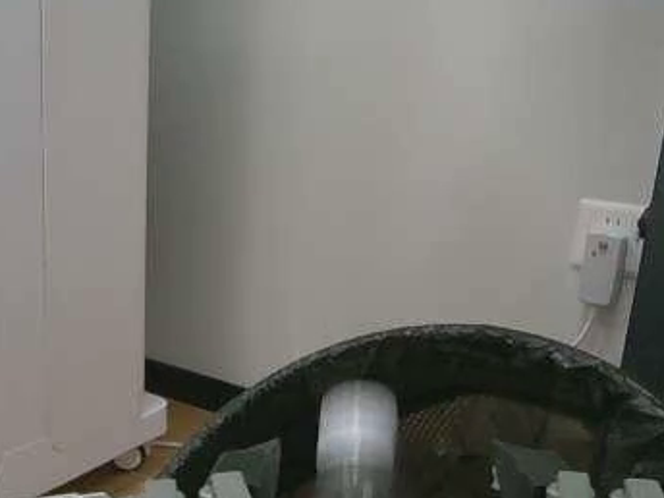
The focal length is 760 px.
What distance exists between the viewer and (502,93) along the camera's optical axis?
963 mm

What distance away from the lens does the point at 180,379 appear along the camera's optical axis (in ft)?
4.284

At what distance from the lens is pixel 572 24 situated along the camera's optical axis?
2.981 feet

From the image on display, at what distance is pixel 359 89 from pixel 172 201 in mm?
395

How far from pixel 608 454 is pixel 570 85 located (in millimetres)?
731

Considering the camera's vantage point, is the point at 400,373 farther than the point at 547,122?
No

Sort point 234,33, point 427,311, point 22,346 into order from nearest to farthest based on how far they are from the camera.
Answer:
point 22,346
point 427,311
point 234,33

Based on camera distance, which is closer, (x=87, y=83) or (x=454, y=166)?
(x=87, y=83)

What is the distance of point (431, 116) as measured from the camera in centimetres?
101.7

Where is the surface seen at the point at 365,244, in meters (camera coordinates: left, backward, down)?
(-0.049, -1.094, -0.006)

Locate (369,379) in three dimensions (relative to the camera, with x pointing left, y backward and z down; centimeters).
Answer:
(-1.7, -33.1, 5.8)

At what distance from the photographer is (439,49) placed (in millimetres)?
998

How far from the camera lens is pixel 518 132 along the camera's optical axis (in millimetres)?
958

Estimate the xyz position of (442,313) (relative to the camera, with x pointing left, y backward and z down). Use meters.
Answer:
(-0.155, -1.045, 0.091)

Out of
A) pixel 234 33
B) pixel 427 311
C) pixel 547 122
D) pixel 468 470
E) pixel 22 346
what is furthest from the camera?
pixel 234 33

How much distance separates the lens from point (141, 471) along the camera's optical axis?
1.047 metres

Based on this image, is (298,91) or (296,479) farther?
(298,91)

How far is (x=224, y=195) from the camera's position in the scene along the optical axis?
47.79 inches

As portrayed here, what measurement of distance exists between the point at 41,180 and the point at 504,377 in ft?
2.113

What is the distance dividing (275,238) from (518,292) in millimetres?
391

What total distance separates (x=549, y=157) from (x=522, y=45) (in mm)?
142

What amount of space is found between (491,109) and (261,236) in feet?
1.355

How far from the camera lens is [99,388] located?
93.5cm
